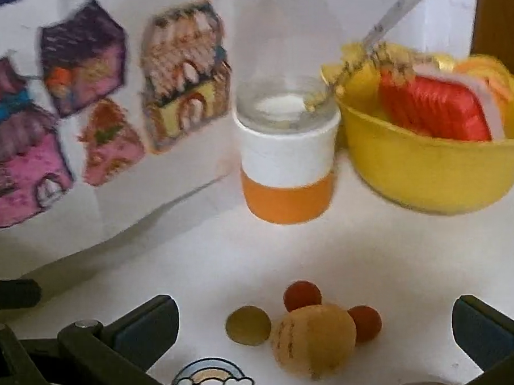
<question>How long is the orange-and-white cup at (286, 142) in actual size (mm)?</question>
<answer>123 millimetres</answer>
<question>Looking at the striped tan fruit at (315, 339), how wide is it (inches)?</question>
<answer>1.8 inches</answer>
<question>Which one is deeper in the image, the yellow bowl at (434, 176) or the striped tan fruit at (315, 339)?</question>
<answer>the yellow bowl</answer>
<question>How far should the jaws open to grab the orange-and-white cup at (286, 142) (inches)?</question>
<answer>2.9 inches</answer>
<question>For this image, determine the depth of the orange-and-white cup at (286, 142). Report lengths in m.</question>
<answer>0.306 metres</answer>
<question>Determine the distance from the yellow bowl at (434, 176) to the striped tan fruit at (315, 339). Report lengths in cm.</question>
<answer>16.6 centimetres</answer>
